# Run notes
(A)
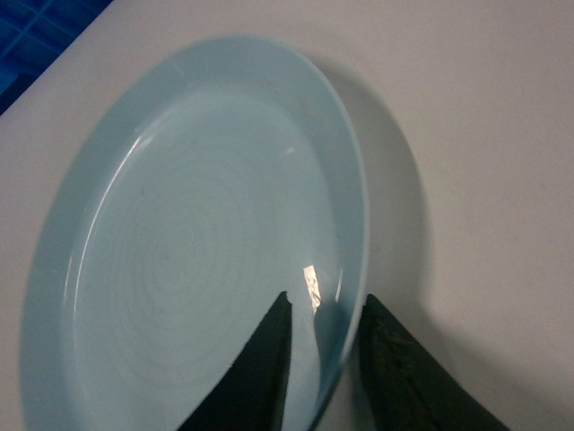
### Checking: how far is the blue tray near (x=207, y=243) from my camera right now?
I'd estimate 14.3 centimeters.

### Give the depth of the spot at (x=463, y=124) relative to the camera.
Maybe 10.4 centimeters.

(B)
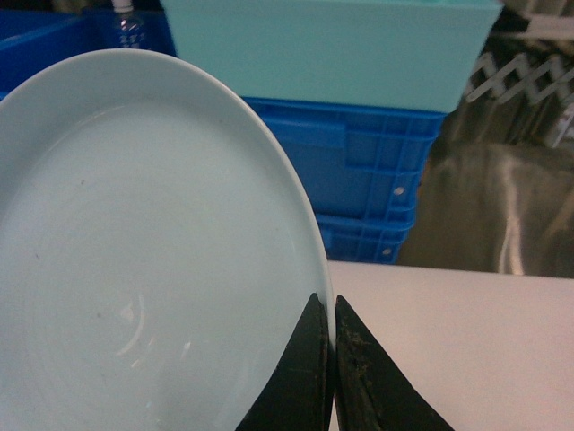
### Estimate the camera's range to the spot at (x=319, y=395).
Roughly 6.7 centimeters from the viewpoint.

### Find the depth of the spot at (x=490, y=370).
Estimated at 38.9 centimeters.

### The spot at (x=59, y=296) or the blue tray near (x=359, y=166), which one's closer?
That would be the spot at (x=59, y=296).

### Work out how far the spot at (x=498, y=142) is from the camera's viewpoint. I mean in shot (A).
The depth is 9.7 centimeters.

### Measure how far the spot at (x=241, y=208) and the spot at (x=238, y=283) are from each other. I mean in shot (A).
My estimate is 2.9 centimeters.

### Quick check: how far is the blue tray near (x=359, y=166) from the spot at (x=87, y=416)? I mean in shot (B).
Around 37.0 centimeters.

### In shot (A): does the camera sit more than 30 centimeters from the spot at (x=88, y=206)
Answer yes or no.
no

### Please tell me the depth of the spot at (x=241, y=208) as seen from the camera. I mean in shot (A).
Roughly 13.8 centimeters.

